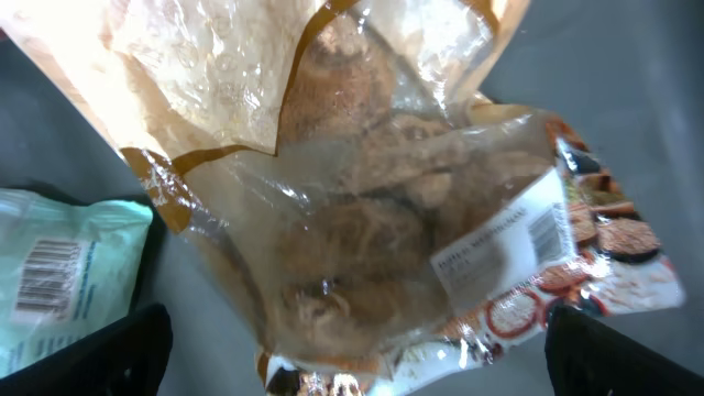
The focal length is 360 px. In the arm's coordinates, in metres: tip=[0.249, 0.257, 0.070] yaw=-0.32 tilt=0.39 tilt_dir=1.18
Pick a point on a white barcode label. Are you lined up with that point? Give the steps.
White barcode label: pixel (52, 262)
Spot straight below the gripper: (347, 274)
Offset right in the picture ~ -0.102 m
Offset up in the picture ~ 0.009 m
Picture right, in the arm's axes = (cos(yaw), sin(yaw)) = (cos(-0.32), sin(-0.32)) = (0.949, -0.315)
Picture up, in the arm's axes = (-sin(yaw), cos(yaw)) = (0.315, 0.949)
Move = offset right * picture right + offset up * picture up = -0.102 * (0.949, -0.315) + 0.009 * (0.315, 0.949) = (-0.094, 0.041) m
Goal = tip + move = (0.249, 0.257) + (-0.094, 0.041) = (0.155, 0.298) m
Distance to move = sqrt((-0.094)**2 + 0.041**2) = 0.103 m
Lined up (within 0.02 m)? 0.103 >= 0.02, so no
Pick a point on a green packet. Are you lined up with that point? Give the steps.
Green packet: pixel (72, 246)
Spot straight below the gripper: (347, 274)
Offset right in the picture ~ -0.097 m
Offset up in the picture ~ 0.014 m
Picture right, in the arm's axes = (cos(yaw), sin(yaw)) = (cos(-0.32), sin(-0.32)) = (0.949, -0.315)
Picture up, in the arm's axes = (-sin(yaw), cos(yaw)) = (0.315, 0.949)
Move = offset right * picture right + offset up * picture up = -0.097 * (0.949, -0.315) + 0.014 * (0.315, 0.949) = (-0.088, 0.044) m
Goal = tip + move = (0.249, 0.257) + (-0.088, 0.044) = (0.161, 0.301) m
Distance to move = sqrt((-0.088)**2 + 0.044**2) = 0.098 m
Lined up (within 0.02 m)? 0.098 >= 0.02, so no
